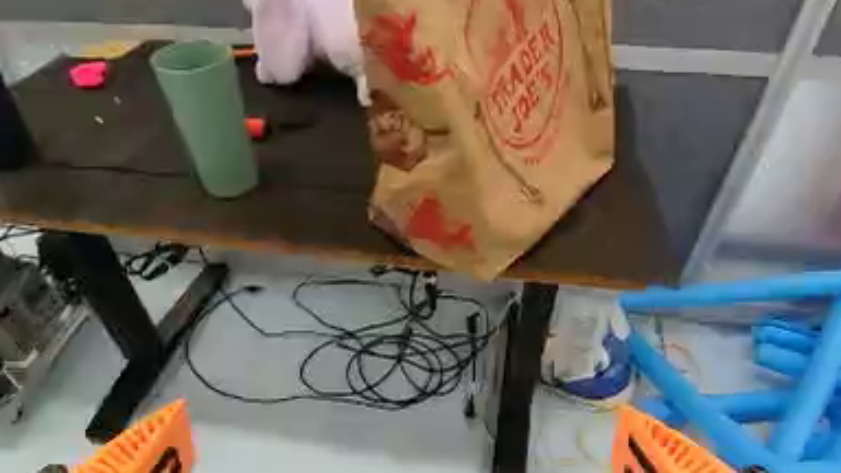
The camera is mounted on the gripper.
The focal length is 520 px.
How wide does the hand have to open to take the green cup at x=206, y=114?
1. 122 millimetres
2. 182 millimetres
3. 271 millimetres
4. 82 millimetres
4
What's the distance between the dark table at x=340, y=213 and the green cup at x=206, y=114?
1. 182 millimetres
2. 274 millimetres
1
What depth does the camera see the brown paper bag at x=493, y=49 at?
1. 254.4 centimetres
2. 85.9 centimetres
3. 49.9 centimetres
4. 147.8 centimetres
3
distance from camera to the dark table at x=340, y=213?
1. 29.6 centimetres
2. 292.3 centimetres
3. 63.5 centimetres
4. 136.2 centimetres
3
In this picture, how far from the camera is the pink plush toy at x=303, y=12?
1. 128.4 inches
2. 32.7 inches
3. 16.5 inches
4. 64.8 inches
2
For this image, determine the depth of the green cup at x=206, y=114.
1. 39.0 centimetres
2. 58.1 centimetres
2
